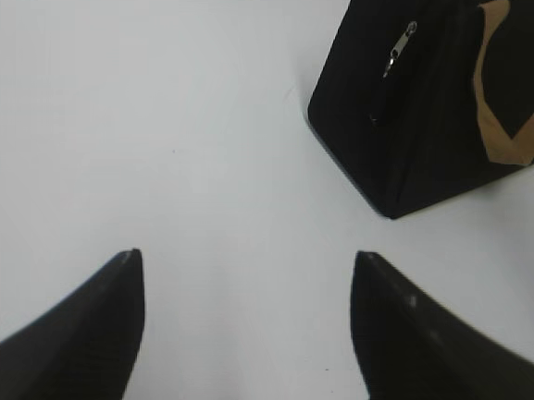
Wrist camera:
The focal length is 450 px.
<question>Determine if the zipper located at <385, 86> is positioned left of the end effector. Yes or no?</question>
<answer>No</answer>
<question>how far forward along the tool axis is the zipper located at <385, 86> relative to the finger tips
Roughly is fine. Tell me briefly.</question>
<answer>Estimated 26 cm.</answer>
